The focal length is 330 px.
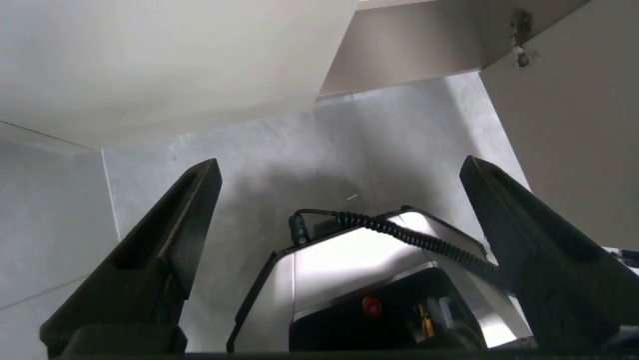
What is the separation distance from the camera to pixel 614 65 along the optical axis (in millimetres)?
453

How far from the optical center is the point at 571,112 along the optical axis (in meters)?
0.53

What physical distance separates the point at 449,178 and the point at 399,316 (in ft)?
1.29

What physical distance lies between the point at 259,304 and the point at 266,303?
0.41 inches

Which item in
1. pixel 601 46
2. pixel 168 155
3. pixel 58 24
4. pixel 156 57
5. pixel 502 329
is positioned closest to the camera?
pixel 58 24

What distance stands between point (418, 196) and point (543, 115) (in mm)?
297

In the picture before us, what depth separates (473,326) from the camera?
1.748ft

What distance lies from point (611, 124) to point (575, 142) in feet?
0.22

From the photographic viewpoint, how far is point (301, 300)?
0.49 metres

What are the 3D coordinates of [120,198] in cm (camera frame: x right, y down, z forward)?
(-40.3, 2.7, 65.9)

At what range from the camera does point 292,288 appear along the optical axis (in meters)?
0.49

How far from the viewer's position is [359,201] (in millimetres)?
750

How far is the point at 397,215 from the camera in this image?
0.51 m

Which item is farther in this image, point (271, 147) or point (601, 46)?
point (271, 147)

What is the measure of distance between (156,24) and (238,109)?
10.22 inches

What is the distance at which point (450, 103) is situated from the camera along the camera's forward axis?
0.80 m

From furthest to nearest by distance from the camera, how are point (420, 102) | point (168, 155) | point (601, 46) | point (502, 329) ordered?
1. point (420, 102)
2. point (168, 155)
3. point (502, 329)
4. point (601, 46)

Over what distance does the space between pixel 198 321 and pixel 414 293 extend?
1.468 feet

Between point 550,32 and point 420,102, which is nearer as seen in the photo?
point 550,32

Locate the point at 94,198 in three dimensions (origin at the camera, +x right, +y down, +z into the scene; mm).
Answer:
(-420, 25, 605)

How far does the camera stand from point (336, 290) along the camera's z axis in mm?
500

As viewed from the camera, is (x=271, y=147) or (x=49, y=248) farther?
(x=271, y=147)

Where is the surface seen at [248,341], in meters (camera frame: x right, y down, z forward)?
(-0.106, 0.233, 0.485)
